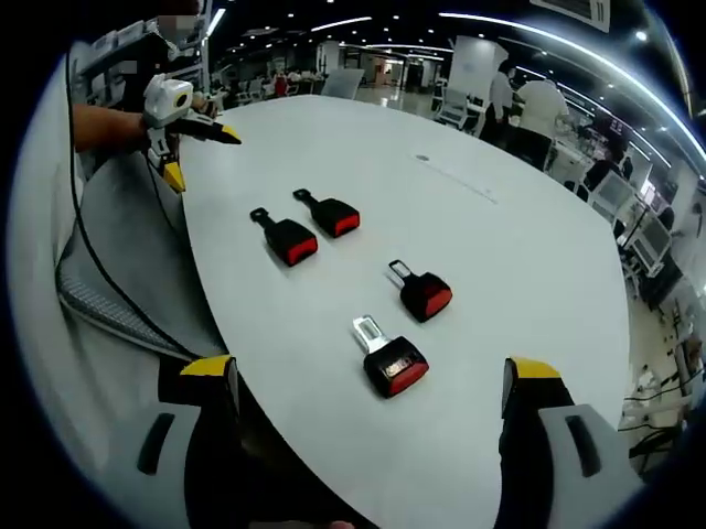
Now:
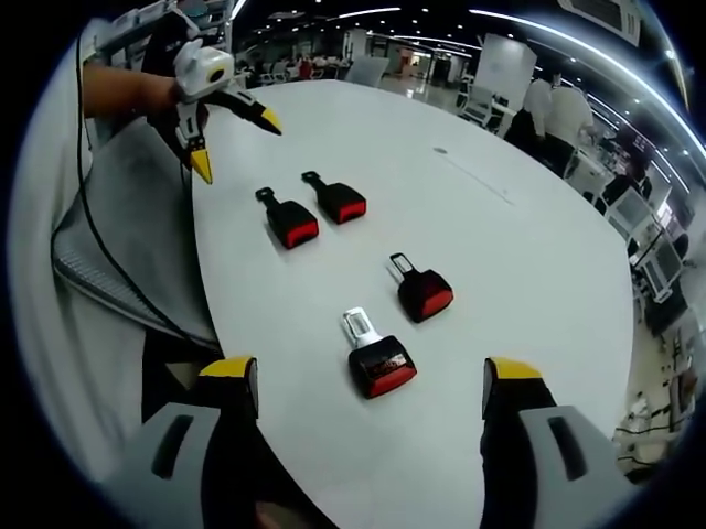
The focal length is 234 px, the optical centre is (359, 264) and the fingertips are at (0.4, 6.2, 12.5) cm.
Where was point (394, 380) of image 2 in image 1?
[409, 377]
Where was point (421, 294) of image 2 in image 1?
[423, 296]
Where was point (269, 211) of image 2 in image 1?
[267, 231]
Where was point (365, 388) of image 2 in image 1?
[383, 388]
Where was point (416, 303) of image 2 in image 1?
[418, 305]
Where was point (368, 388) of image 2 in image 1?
[387, 388]
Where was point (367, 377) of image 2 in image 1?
[385, 378]
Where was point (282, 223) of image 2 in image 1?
[282, 242]
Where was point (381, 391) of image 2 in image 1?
[398, 390]
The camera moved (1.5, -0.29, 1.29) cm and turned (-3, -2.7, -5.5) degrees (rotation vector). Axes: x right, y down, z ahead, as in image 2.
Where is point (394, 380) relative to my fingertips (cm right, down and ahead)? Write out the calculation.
In image 1: (409, 377)
Lens distortion: small
Without the rotation = (409, 377) rotated by (3, 2.7, 5.5) degrees = (409, 368)
Disparity in x = 409 − 394 = 15 px
Pixels from centre = 409 − 359 = 50 px
Depth = (focal length × move right − pixels from centre × move ahead) ÷ disparity = (234 × 1.5 − 50 × 1.29) ÷ 15 = (351 − 64.5) ÷ 15 = 286.5 ÷ 15 = 19.1 cm
Right of the camera ≈ 3.2 cm
Down from the camera ≈ 10.5 cm
Offset = (right, down, depth) − fingertips = (3.2, 10.5, 19.1) − (0.4, 6.2, 12.5) = (2.8, 4.3, 6.6) cm
Between the fingers? no
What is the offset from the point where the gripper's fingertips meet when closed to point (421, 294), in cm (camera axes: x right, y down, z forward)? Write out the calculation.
In image 1: (423, 296)
Lens distortion: small
Without the rotation = (423, 296) rotated by (3, 2.7, 5.5) degrees = (432, 291)
Disparity in x = 432 − 421 = 11 px
Pixels from centre = 432 − 359 = 73 px
Depth = (focal length × move right − pixels from centre × move ahead) ÷ disparity = (234 × 1.5 − 73 × 1.29) ÷ 11 = (351 − 94.17) ÷ 11 = 256.83 ÷ 11 = 23.3 cm
Right of the camera ≈ 6.5 cm
Down from the camera ≈ 3.1 cm
Offset = (right, down, depth) − fingertips = (6.5, 3.1, 23.3) − (0.4, 6.2, 12.5) = (6.1, -3.1, 10.8) cm
Between the fingers? no
